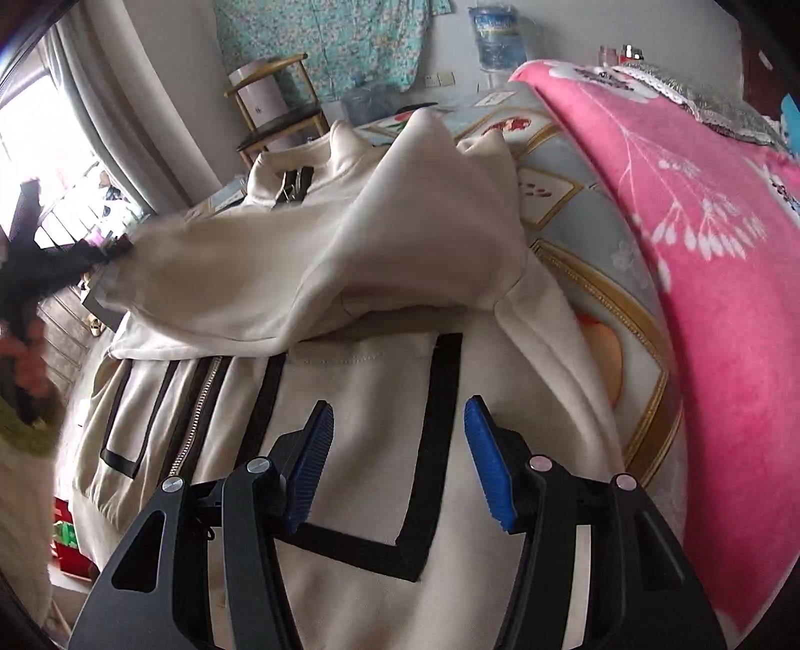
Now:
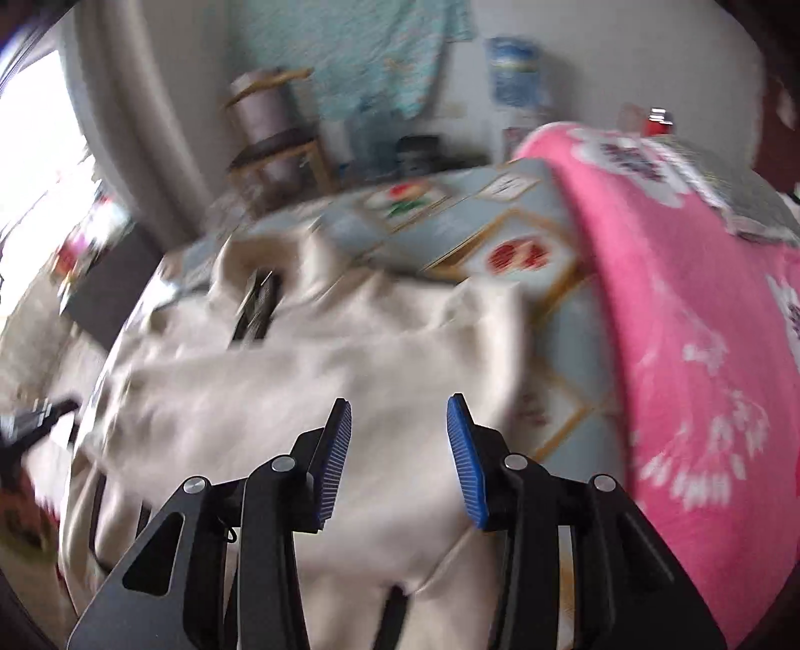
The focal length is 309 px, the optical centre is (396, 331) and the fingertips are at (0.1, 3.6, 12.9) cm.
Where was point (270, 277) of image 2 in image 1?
[302, 169]
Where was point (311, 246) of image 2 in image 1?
[337, 137]
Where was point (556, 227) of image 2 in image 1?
[534, 110]
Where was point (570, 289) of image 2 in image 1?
[549, 135]
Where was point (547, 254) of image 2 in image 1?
[527, 122]
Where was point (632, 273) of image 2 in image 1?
[604, 128]
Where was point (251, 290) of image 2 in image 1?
[285, 183]
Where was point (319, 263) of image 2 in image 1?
[345, 147]
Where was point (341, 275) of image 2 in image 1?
[365, 152]
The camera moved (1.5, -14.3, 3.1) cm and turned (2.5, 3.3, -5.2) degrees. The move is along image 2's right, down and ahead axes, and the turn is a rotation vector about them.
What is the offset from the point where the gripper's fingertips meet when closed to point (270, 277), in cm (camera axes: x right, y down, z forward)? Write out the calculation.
Same point in image 1: (302, 169)
Lens distortion: too large to triangulate
Estimated depth: about 32.2 cm
Right of the camera: about -14.1 cm
Down from the camera: about -6.1 cm
Offset = (right, down, depth) - fingertips = (-14.1, -6.1, 32.2) - (0.1, 3.6, 12.9) = (-14.2, -9.7, 19.3) cm
Between the fingers? no
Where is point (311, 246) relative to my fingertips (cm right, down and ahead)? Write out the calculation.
Same point in image 1: (337, 137)
Lens distortion: too large to triangulate
Estimated depth: about 30.2 cm
Right of the camera: about -8.7 cm
Down from the camera: about -8.7 cm
Offset = (right, down, depth) - fingertips = (-8.7, -8.7, 30.2) - (0.1, 3.6, 12.9) = (-8.8, -12.3, 17.3) cm
Between the fingers? no
